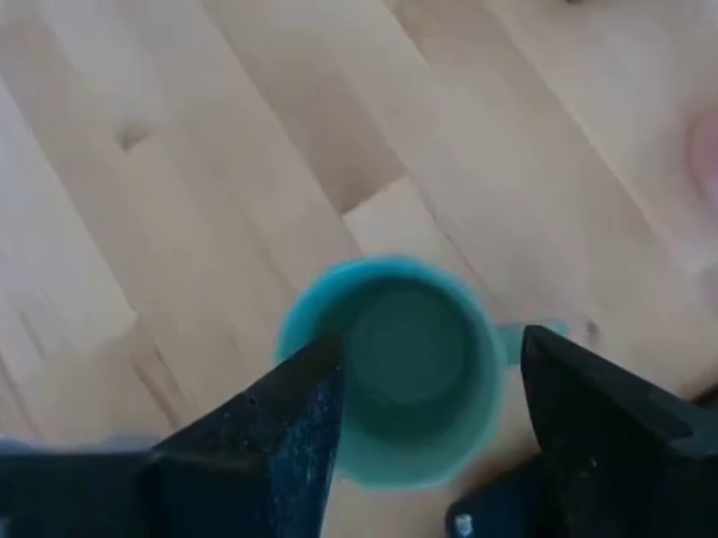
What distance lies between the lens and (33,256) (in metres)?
0.327

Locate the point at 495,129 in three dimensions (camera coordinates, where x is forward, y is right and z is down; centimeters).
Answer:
(27.5, 7.8, -8.0)

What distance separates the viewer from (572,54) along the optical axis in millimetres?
269

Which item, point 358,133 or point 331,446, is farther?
point 358,133

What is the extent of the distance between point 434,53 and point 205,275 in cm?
19.0

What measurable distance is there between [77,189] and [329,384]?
30.5cm

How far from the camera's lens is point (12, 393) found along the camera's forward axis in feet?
1.060

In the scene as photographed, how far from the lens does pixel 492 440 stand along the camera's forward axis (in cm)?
26.5

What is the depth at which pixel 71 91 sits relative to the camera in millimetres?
329

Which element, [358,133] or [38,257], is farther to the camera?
[38,257]

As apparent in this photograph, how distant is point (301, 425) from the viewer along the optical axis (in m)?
0.070

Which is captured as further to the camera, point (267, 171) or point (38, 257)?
point (38, 257)

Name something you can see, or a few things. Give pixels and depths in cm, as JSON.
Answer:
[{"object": "green mug", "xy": [397, 366], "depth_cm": 27.5}]

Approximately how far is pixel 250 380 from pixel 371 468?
12.4 centimetres

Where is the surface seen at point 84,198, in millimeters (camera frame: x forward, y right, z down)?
(322, -174, -45)

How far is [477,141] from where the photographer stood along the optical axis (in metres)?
0.276

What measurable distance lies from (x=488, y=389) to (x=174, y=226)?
0.703 feet

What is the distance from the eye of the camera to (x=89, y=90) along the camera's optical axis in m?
0.327
